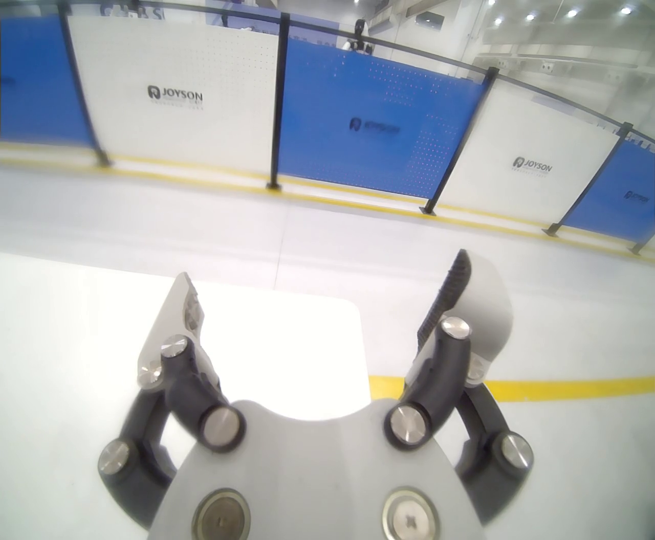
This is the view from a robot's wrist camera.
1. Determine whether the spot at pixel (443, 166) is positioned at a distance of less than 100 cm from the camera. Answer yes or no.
No
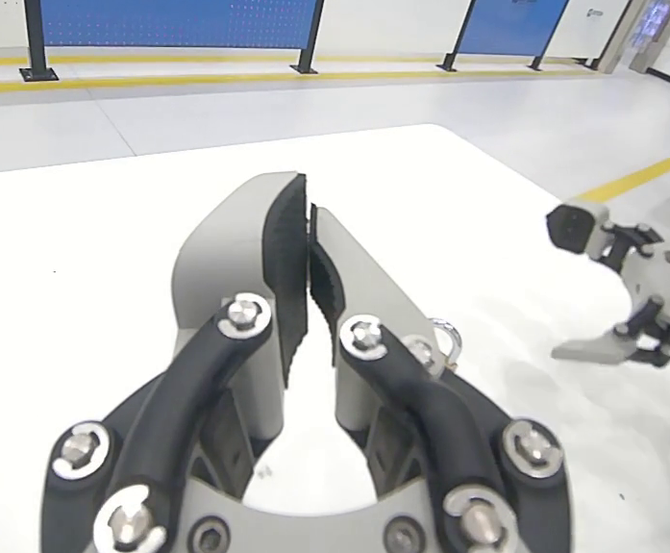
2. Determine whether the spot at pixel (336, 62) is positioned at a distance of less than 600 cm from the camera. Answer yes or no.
Yes
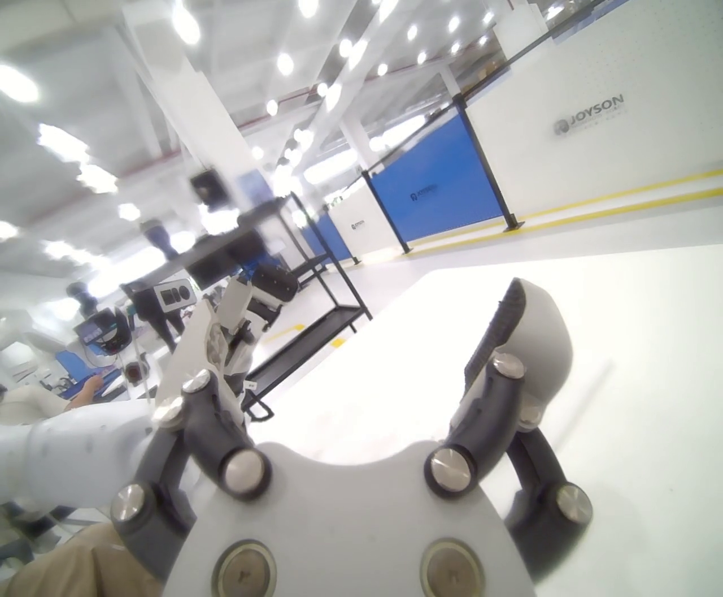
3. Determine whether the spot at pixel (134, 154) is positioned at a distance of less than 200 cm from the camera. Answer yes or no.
No
